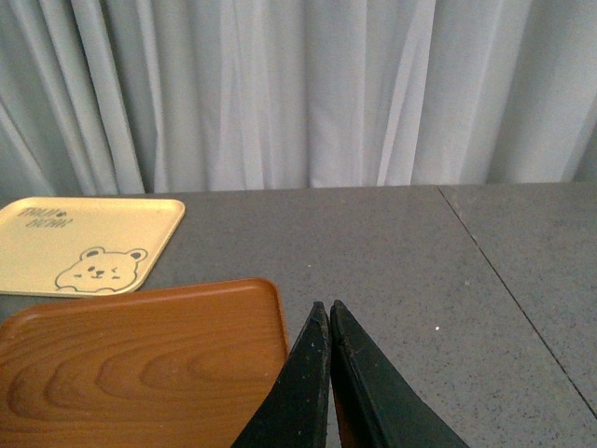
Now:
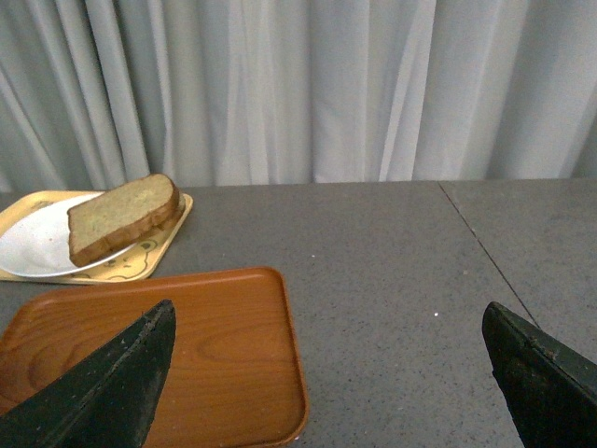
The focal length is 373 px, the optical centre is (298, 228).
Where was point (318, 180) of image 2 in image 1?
[314, 185]
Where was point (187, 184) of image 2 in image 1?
[179, 189]
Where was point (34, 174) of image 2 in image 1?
[22, 179]
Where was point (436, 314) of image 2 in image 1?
[437, 328]
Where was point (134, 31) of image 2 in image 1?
[123, 32]
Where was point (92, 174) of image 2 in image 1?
[82, 179]
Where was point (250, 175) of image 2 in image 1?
[244, 179]
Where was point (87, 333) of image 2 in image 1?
[72, 351]
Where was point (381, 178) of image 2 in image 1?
[379, 183]
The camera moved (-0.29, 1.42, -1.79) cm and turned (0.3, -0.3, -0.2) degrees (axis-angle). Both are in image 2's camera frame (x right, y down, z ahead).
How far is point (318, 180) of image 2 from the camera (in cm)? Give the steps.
Same point in image 1: (314, 185)
Lens distortion: small
Corrected for the turn = (314, 185) rotated by (-0.3, 0.3, 0.2) degrees = (316, 187)
Parallax in y = 187 - 180 = 7 px, too small to triangulate
Estimated depth ~ 69.5 cm
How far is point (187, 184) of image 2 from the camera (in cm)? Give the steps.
Same point in image 1: (179, 189)
Lens distortion: small
Corrected for the turn = (179, 189) rotated by (-0.3, 0.3, 0.2) degrees = (181, 191)
Parallax in y = 191 - 184 = 7 px, too small to triangulate
Estimated depth ~ 71.0 cm
